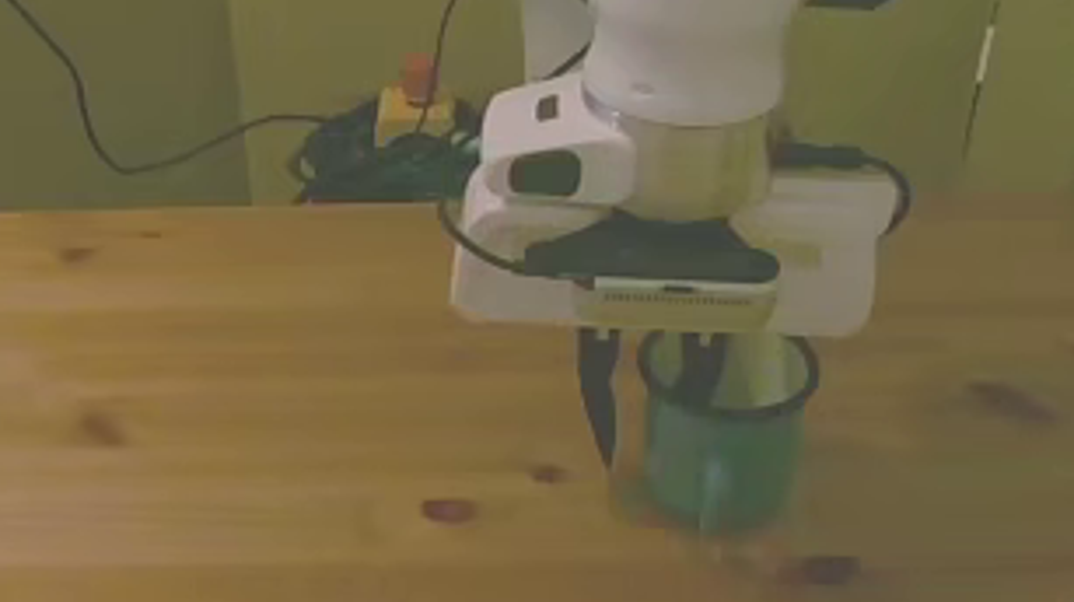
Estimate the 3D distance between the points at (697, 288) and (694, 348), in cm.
4.1
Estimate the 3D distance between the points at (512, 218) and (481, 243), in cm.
2.0
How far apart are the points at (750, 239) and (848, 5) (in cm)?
11.9
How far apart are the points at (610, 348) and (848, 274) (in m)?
0.117
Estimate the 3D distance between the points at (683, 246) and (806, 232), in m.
0.054
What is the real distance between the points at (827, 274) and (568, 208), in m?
0.126
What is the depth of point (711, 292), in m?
0.641
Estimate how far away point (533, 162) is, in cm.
59.4
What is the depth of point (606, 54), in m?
0.574
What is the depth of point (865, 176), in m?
0.615
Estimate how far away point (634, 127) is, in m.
0.573
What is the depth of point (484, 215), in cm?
62.1
